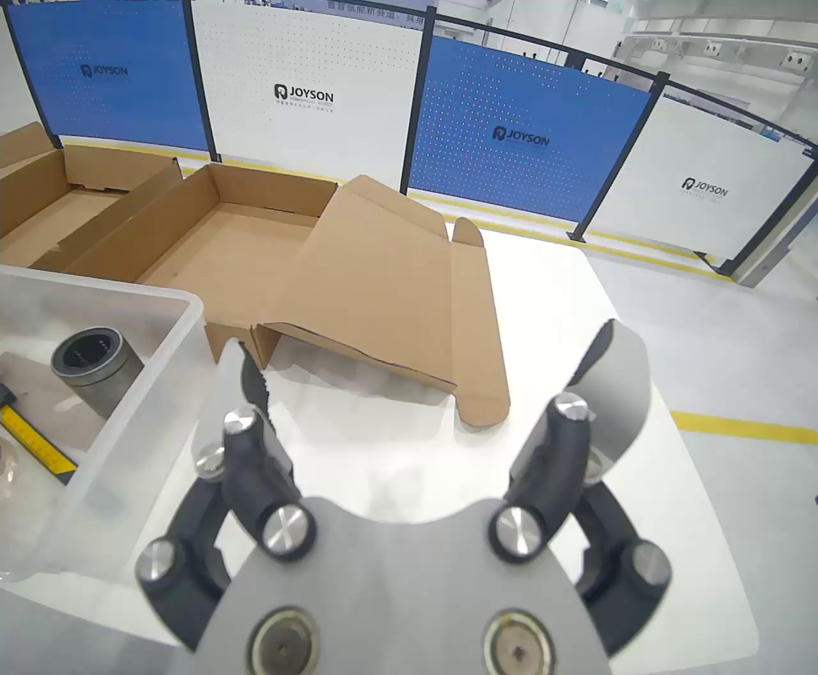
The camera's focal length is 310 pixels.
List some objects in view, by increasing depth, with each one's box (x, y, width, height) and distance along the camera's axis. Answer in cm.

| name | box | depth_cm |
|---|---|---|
| metal cylinder | [484, 610, 71, 65] | 4.6 |
| metal cylinder | [51, 327, 93, 92] | 21.3 |
| open cardboard box | [65, 164, 444, 262] | 37.3 |
| white partition panel | [193, 2, 229, 186] | 192.3 |
| blue partition panel | [410, 36, 239, 185] | 196.7 |
| white partition panel | [590, 97, 221, 162] | 197.3 |

